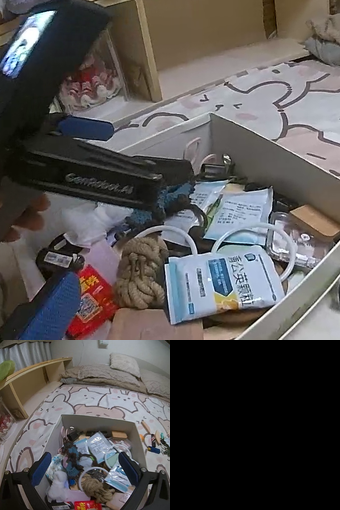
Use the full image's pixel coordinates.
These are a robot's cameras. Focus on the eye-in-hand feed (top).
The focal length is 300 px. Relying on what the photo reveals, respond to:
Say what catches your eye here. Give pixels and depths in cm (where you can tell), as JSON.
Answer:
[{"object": "blue-and-white sachet", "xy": [223, 287], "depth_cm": 23.5}, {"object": "rope knot", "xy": [141, 267]}, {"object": "box", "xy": [313, 287], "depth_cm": 22.7}]

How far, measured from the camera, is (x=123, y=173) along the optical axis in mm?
156

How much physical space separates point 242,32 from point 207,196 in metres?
0.90

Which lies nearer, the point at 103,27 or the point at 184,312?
the point at 103,27

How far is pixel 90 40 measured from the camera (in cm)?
14.8

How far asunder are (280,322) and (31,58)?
0.25 meters

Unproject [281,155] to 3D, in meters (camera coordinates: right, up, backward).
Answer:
(0.132, 0.019, -0.346)

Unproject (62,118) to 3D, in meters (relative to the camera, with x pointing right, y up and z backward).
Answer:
(-0.096, 0.045, -0.257)

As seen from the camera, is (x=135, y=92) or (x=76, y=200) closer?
(x=76, y=200)

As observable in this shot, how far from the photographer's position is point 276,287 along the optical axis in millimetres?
228

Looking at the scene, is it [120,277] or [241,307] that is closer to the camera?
[241,307]

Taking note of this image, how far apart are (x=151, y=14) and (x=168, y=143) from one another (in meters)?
0.62

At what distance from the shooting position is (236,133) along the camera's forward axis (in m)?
0.40

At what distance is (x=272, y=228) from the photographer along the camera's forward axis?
0.30 metres

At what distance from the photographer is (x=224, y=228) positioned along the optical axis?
0.32 meters

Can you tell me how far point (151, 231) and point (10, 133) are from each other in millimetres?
211

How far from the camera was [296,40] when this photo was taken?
1.02m

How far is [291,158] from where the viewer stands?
0.34m
